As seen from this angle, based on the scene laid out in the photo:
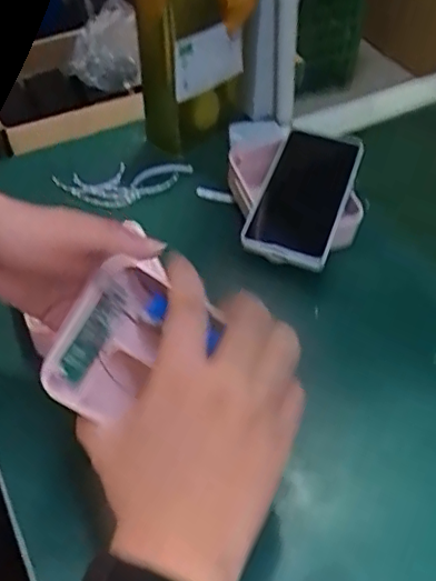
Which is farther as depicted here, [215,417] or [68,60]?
[68,60]

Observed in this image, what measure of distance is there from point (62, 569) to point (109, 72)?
1.357m

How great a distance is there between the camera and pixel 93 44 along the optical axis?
62.09 inches

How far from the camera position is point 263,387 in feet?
1.138

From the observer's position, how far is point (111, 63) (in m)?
1.555

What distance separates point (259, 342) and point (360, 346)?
27.5 centimetres

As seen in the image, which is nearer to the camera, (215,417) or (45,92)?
(215,417)

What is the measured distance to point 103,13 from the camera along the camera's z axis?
1.590 meters

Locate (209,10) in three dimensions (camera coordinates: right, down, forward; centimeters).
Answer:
(-0.9, -28.4, 62.9)

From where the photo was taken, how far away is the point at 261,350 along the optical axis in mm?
348

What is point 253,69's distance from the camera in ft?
2.322

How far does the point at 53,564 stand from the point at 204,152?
489 millimetres

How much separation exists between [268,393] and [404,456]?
0.192 metres

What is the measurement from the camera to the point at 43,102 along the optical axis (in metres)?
1.616

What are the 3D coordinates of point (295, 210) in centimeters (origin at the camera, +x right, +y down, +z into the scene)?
(9.9, -10.3, 80.6)

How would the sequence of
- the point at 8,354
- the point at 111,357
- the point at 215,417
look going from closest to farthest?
the point at 215,417
the point at 111,357
the point at 8,354

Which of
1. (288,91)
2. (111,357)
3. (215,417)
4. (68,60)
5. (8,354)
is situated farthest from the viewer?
(68,60)

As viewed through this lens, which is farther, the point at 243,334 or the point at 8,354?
the point at 8,354

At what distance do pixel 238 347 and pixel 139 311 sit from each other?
8.6cm

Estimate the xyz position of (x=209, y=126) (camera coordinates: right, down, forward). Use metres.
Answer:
(-0.010, -0.201, 0.758)

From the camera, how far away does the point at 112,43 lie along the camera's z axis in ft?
5.116

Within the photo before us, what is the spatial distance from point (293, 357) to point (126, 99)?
1.328m

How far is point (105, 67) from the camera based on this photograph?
1561 mm
